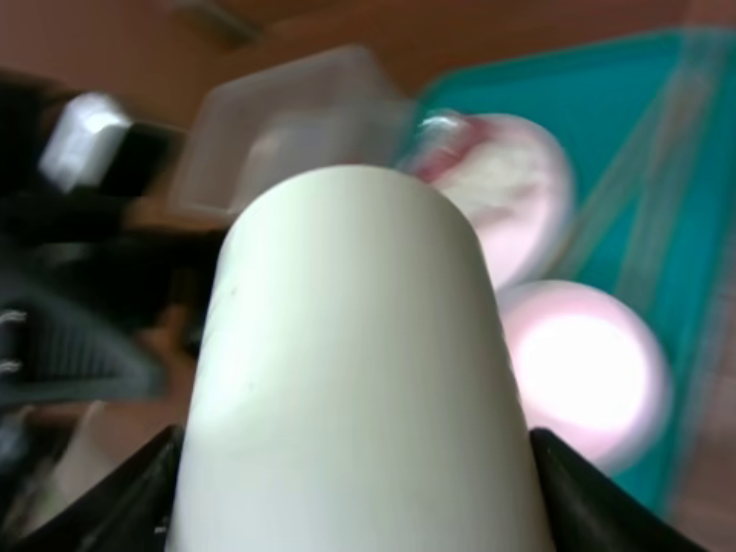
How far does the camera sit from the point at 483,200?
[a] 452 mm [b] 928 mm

a

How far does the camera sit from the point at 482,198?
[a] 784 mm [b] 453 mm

b

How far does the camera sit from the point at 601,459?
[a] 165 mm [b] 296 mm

b

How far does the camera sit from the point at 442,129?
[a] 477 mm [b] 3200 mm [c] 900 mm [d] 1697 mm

a

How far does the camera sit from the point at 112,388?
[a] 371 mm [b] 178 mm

b

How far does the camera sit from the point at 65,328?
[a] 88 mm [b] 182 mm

b

